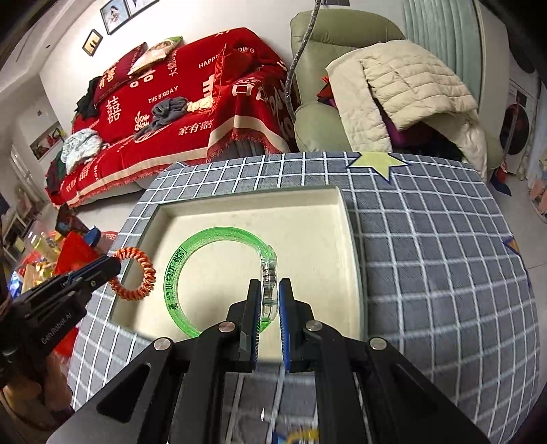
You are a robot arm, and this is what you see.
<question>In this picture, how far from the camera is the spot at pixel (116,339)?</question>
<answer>21.5 cm</answer>
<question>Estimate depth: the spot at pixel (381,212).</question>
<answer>26.4 cm</answer>
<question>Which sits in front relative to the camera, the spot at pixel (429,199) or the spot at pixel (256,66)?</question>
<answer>the spot at pixel (429,199)</answer>
